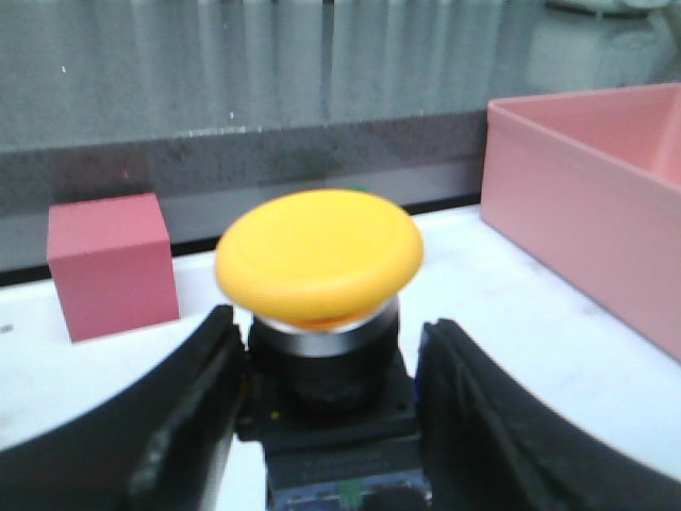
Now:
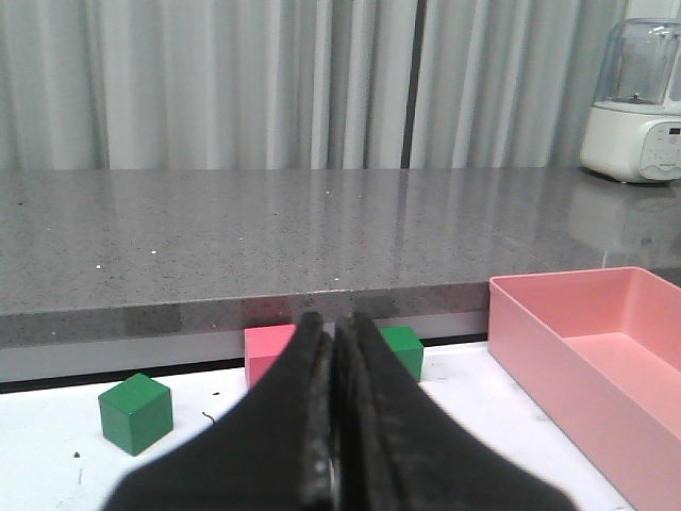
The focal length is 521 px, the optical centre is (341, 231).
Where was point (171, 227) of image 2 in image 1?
out of view
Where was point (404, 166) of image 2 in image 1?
[327, 2]
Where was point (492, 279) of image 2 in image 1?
[493, 104]
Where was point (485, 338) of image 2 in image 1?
[476, 199]
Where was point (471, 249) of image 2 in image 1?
[443, 75]
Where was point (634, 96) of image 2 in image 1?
out of view
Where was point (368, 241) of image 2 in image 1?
[284, 69]
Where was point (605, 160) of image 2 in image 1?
out of view
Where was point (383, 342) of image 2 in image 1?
on the gripper
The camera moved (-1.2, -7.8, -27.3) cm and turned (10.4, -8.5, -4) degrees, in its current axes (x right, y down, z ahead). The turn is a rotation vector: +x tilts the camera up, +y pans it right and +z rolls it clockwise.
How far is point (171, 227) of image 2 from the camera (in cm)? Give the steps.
Same point in image 1: out of view, so can't triangulate
Depth by eye ≈ 81.0 cm
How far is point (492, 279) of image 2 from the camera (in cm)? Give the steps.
Same point in image 1: (493, 104)
Lens distortion: small
With the camera's turn undone = (493, 104) rotated by (-10.4, 8.5, 4) degrees = (582, 211)
Parallax in x = 582 - 492 = 90 px
Pixels from centre = 582 - 341 = 241 px
Depth = (focal length * move right - pixels from centre * move ahead) / parallax = (521 * (-1.2) - 241 * (-27.3)) / 90 = (-625.2 - (-6579.3)) / 90 = 5954.1 / 90 = 66.2 cm
